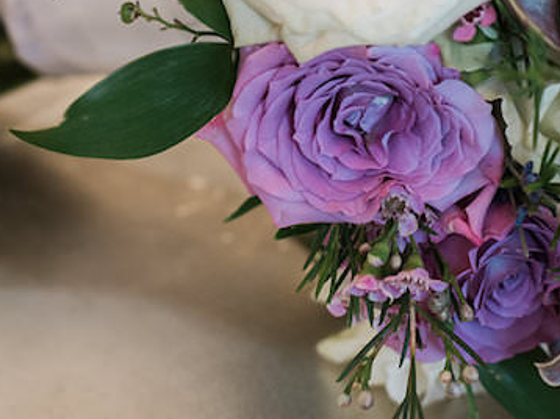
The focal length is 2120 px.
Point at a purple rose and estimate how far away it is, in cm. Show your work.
Pixel: (355, 135)
Edges: (205, 128), (499, 141)
Size in pixels = √((499 − 205)² + (141 − 128)²) = 294 px
Real size ≈ 7.4 cm
Distance from the camera = focal length × real size ÷ size in pixels = 2120 × 7.4 ÷ 294 = 53.4 cm
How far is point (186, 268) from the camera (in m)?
0.660
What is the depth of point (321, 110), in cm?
53.5
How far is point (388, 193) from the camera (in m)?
0.536
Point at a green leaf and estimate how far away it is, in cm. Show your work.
Pixel: (144, 105)
Edges: (30, 144), (235, 66)
Size in pixels = √((235 − 30)² + (144 − 66)²) = 219 px
Real size ≈ 5.6 cm
Distance from the camera = focal length × real size ÷ size in pixels = 2120 × 5.6 ÷ 219 = 54.2 cm
